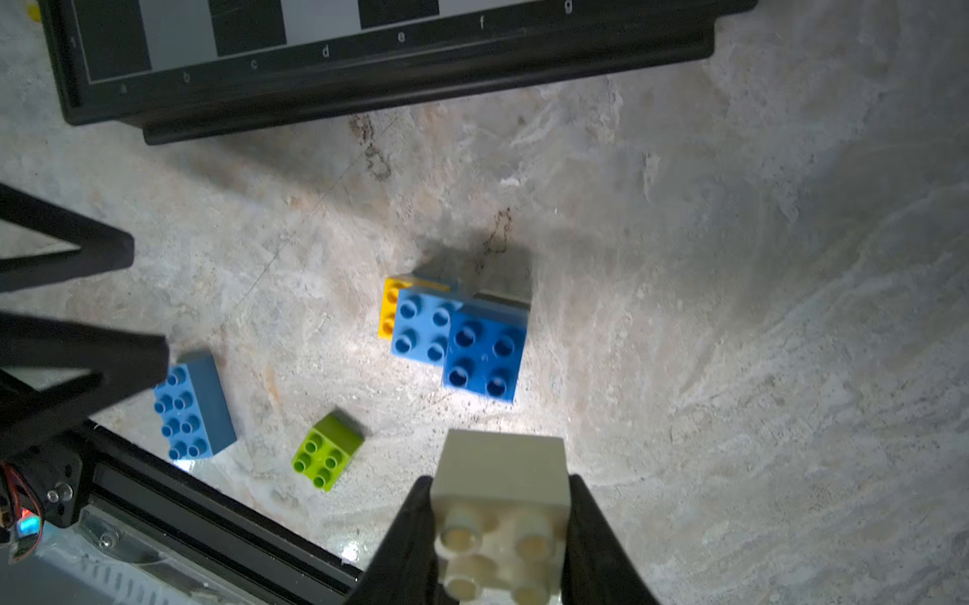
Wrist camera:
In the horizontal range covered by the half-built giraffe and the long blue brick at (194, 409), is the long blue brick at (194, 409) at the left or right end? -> left
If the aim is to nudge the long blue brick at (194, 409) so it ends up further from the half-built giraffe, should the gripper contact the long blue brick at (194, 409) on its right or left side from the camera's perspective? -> right
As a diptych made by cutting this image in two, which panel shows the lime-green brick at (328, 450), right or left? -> left
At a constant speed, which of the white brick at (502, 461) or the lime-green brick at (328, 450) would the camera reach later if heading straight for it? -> the lime-green brick
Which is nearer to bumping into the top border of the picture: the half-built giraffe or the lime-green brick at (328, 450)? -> the half-built giraffe
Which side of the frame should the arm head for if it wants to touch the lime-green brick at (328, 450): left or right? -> left
